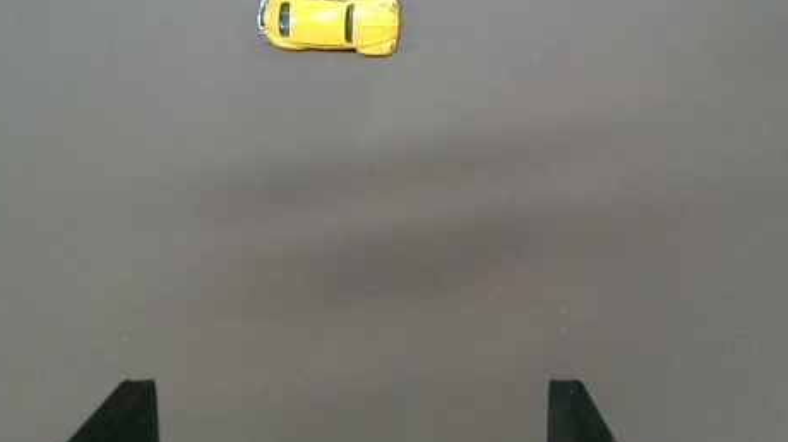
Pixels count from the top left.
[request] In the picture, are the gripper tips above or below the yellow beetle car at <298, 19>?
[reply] below
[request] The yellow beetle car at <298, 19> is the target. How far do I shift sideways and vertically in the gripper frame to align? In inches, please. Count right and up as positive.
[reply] [-2.5, 4.9]
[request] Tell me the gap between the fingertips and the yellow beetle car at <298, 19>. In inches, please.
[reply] 14.8
